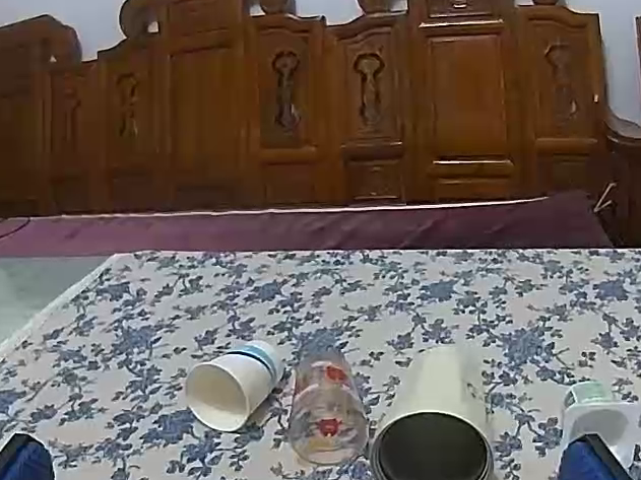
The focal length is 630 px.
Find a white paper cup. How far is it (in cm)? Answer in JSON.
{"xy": [227, 389], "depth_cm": 56.4}
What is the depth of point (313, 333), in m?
0.74
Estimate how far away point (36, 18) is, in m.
1.80
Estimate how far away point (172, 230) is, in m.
1.54
